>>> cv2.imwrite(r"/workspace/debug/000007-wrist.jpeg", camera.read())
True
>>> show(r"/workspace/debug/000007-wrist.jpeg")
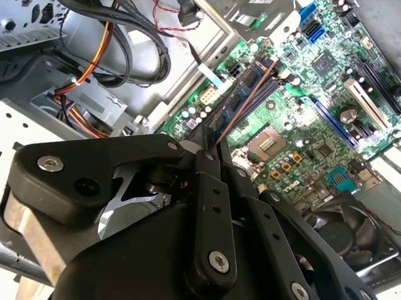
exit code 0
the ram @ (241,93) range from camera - 14.0 cm
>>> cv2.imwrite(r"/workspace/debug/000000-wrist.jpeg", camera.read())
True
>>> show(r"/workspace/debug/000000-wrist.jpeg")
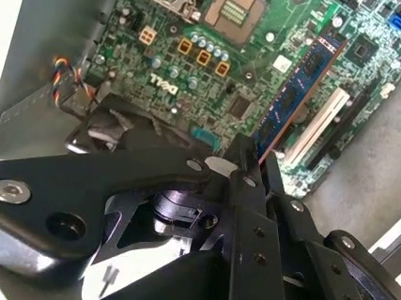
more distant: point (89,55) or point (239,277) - point (89,55)
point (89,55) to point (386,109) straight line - 27.0 cm
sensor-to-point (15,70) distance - 21.6 cm
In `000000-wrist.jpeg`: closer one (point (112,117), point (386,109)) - point (112,117)
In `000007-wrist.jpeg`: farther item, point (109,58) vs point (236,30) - point (109,58)
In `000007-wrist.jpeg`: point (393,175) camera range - 30.9 cm
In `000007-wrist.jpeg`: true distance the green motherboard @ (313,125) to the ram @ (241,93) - 21.5 cm
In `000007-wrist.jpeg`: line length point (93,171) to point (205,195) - 3.6 cm
